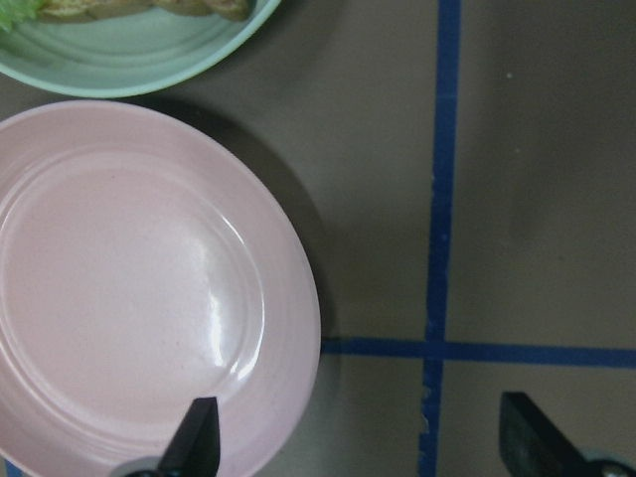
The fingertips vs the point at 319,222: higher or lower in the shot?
In the shot, the fingertips appear lower than the point at 319,222.
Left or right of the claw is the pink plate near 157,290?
Hmm, left.
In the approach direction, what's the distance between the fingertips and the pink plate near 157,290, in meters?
0.080 m from the fingertips.
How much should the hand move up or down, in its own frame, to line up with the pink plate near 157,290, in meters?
It's 0.023 m up in the gripper's frame.
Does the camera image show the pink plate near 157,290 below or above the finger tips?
The pink plate near 157,290 appears above the finger tips in the camera image.
